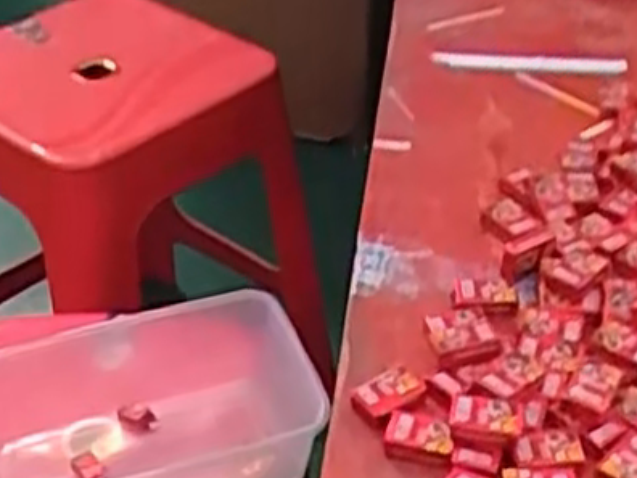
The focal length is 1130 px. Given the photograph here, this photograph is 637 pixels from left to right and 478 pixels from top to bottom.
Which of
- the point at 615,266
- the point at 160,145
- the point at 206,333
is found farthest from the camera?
the point at 160,145

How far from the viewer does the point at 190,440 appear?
33.27 inches

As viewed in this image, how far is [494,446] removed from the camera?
39.9 cm

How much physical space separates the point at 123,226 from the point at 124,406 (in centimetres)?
32.0

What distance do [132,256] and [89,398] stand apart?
391mm

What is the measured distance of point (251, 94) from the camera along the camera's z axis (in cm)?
105.2

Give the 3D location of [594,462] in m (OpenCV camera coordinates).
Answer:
(0.098, 0.079, 0.398)

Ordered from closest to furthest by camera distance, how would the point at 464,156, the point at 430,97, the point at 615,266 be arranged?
the point at 615,266 → the point at 464,156 → the point at 430,97

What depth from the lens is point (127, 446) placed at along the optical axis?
0.81 metres

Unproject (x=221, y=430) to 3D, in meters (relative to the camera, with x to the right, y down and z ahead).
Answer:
(-0.074, 0.145, 0.850)

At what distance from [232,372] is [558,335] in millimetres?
430

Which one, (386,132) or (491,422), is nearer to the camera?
(491,422)

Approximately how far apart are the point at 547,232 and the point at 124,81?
2.018 feet

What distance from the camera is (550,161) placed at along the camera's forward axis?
544 millimetres

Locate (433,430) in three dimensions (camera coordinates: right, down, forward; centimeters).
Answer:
(4.2, 6.9, 40.7)

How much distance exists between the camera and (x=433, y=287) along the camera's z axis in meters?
0.48

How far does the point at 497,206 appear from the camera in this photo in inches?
20.11

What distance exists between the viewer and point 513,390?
1.360 feet

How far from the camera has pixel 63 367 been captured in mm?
805

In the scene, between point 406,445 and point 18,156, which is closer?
point 406,445

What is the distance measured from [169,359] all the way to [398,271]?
376 mm

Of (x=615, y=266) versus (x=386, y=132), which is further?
(x=386, y=132)

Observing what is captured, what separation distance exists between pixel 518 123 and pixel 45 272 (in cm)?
80.5
